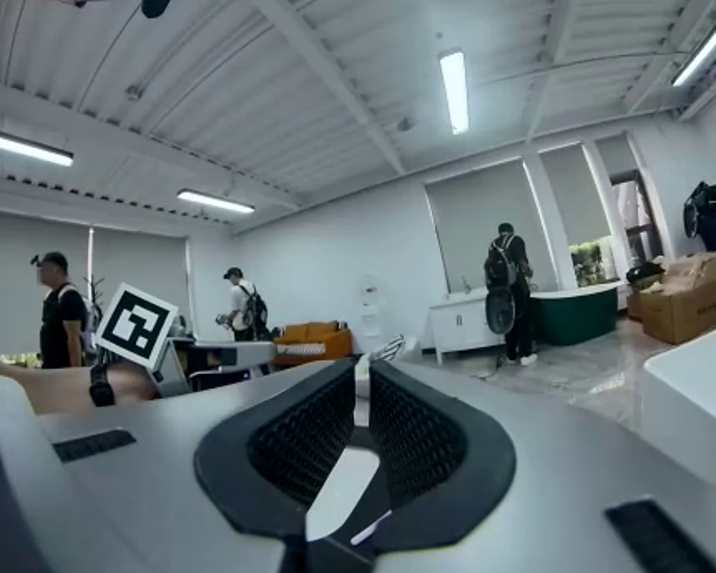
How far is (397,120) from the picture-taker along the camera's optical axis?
2350mm

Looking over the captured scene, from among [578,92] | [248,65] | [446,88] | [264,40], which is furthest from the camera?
[578,92]

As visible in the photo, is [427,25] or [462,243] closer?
[427,25]

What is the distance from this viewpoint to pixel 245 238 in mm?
4828

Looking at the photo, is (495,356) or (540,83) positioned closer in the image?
(540,83)

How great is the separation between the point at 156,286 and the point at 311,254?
2774mm

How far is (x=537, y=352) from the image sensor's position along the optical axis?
2.50m

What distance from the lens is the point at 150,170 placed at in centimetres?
233.8

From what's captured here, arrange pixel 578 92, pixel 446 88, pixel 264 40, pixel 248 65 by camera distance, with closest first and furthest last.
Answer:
pixel 264 40, pixel 248 65, pixel 446 88, pixel 578 92

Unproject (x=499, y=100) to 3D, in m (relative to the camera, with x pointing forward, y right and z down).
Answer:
(2.081, 1.610, -2.022)

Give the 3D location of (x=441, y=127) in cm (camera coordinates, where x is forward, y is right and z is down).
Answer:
(256.0, 102.6, -191.2)

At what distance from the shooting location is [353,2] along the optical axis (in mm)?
950

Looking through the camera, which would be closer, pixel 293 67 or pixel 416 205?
pixel 293 67

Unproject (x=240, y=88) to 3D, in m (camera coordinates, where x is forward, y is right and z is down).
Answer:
(1.534, -0.993, -1.560)

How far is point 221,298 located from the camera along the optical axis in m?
4.62

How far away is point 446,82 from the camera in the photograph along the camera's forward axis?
1.44 metres

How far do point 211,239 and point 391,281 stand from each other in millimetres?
3552

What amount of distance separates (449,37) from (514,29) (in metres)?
0.58

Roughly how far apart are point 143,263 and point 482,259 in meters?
5.36

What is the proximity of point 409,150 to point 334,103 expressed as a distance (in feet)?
4.83

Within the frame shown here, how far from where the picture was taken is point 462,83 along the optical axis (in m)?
1.45

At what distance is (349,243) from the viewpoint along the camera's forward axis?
396.3 cm

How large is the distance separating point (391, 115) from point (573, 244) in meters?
2.99
